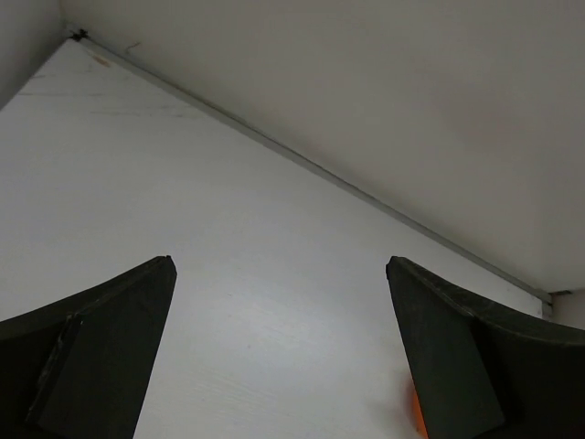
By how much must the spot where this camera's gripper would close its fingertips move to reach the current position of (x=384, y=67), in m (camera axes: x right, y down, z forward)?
(0.125, -0.227, 0.326)

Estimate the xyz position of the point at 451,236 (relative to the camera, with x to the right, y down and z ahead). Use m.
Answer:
(0.339, 0.025, 0.774)

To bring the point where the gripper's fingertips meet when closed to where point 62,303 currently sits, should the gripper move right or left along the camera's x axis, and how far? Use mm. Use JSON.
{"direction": "left", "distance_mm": 56}

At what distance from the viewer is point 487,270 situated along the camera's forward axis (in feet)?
2.644

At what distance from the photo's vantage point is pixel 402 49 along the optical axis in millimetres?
447

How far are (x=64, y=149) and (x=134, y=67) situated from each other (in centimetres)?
19.3

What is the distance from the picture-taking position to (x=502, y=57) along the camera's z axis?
0.417m

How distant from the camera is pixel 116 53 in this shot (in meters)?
0.603

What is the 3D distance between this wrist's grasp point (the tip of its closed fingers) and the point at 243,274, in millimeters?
431

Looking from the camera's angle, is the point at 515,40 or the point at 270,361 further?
the point at 270,361

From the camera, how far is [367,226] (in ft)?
2.303

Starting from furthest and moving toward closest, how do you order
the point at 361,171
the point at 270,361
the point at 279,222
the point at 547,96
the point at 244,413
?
the point at 361,171 → the point at 279,222 → the point at 270,361 → the point at 244,413 → the point at 547,96

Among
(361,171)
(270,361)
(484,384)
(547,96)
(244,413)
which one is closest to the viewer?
(484,384)

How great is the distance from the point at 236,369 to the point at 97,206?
12.15 inches

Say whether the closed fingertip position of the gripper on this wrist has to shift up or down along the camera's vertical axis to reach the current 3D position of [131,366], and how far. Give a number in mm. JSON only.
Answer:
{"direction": "down", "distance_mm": 28}

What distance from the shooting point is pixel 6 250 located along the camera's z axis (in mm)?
449

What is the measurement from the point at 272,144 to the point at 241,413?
450mm

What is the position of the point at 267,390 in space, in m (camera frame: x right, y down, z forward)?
(-0.041, 0.247, 0.528)

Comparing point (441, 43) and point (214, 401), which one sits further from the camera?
point (214, 401)

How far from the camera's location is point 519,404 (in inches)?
2.55

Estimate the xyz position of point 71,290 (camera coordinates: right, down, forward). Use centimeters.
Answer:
(-29.3, 8.6, 46.5)

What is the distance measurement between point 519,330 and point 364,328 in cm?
58.5

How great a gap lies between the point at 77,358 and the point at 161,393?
0.451 m

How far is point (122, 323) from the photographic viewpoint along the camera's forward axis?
4.13 inches

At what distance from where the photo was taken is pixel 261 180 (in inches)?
25.00

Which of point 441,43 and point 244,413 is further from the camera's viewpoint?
point 244,413

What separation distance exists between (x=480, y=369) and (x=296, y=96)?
543 millimetres
